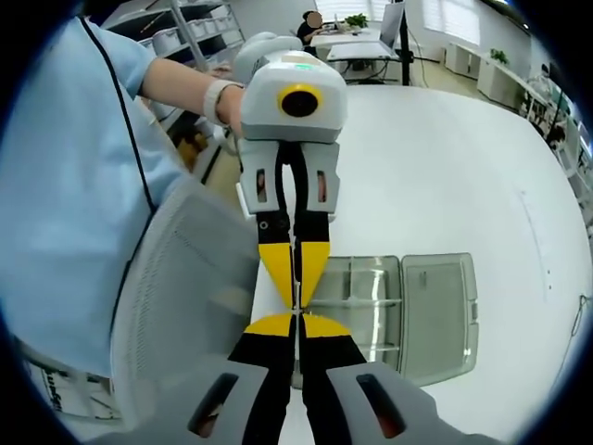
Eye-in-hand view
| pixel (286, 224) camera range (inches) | 5.2 |
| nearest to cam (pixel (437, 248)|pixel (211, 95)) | pixel (211, 95) |
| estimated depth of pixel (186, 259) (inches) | 9.2 |
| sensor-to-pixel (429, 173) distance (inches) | 11.7 |
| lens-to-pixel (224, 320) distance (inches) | 10.7 |
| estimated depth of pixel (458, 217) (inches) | 9.6 |
